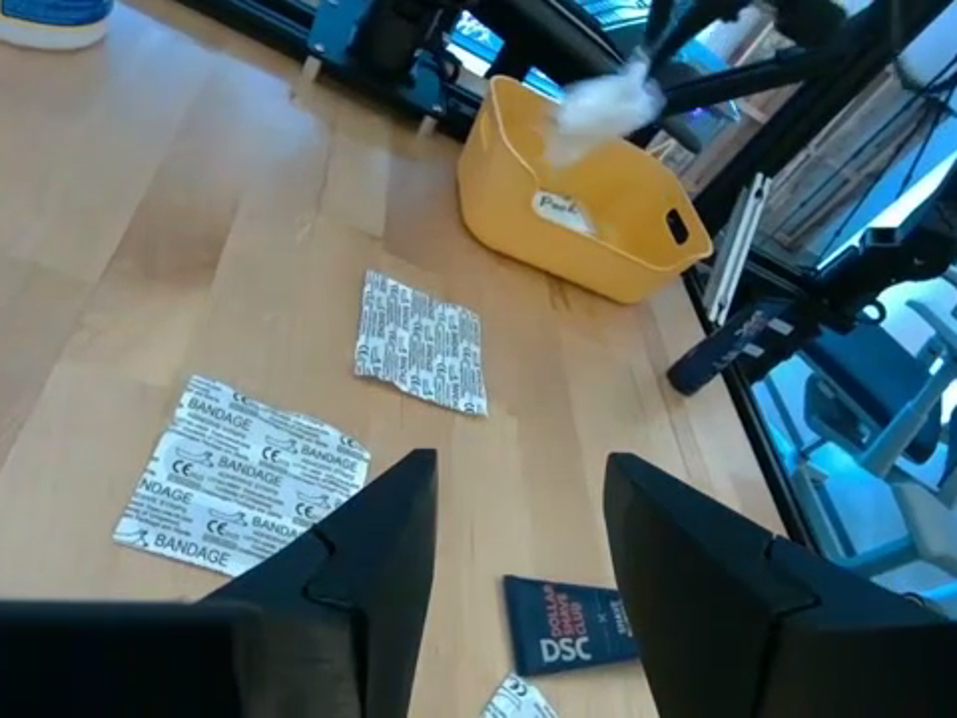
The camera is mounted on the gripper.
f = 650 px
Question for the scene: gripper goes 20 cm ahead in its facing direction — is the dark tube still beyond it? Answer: no
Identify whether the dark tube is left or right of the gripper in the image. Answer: right
